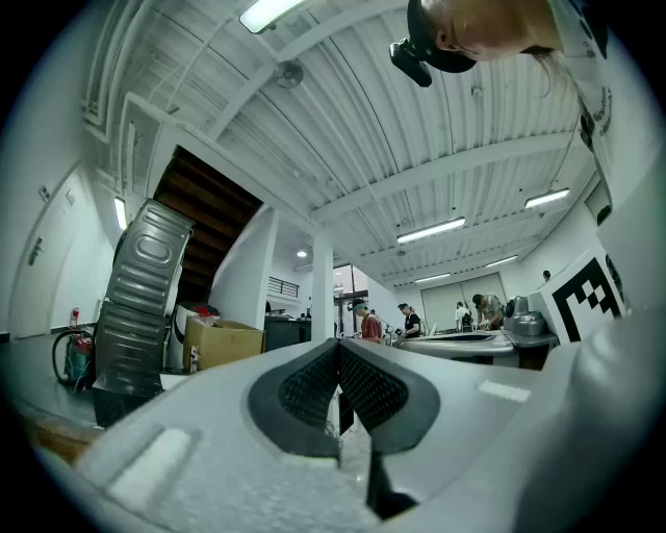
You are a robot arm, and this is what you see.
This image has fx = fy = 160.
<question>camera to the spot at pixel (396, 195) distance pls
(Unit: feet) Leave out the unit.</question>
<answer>7</answer>
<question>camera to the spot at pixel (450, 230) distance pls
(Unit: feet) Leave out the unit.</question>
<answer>9</answer>
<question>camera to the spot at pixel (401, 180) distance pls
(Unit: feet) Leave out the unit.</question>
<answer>6</answer>
